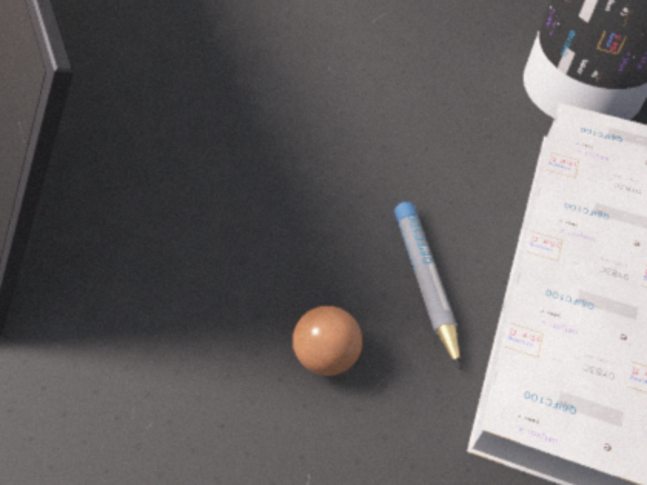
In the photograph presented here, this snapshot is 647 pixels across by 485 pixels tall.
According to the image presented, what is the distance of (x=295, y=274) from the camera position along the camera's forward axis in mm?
493

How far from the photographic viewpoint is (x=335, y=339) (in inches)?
16.85

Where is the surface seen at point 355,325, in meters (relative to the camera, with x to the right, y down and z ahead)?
(0.018, 0.047, 0.439)

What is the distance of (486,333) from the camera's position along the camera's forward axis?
47.7cm

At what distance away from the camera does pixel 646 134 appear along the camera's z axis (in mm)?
525

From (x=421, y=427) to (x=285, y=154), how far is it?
8.33 inches

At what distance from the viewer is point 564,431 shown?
409 mm

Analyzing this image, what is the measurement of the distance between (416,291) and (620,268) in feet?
0.388

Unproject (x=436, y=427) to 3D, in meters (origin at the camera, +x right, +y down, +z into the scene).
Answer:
(0.063, 0.104, 0.443)

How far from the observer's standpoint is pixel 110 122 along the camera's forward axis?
21.85 inches

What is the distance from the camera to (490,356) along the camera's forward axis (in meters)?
0.469

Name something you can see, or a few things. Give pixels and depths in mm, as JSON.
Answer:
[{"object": "ball", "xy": [327, 341], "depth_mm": 427}, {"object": "marker", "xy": [429, 277], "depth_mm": 481}]

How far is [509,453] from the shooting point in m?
0.424
